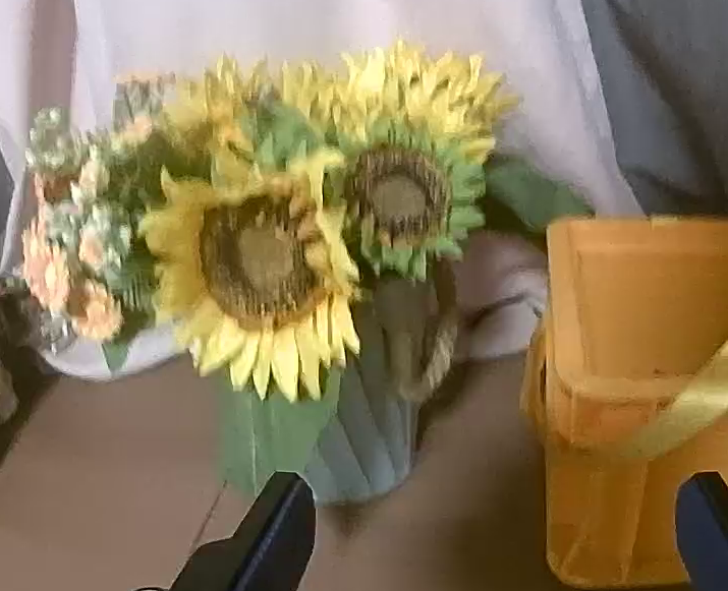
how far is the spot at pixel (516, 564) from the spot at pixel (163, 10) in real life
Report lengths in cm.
Roughly 41.4 cm in a straight line.
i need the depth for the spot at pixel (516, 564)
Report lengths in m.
0.322 m from the camera.
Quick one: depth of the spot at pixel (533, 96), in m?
The camera is 0.385 m from the spot at pixel (533, 96).
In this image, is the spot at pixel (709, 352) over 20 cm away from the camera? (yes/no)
Yes
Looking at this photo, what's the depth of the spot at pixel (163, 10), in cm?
Its depth is about 38.1 cm.
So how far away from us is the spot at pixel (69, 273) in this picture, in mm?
Roughly 253 mm from the viewpoint.
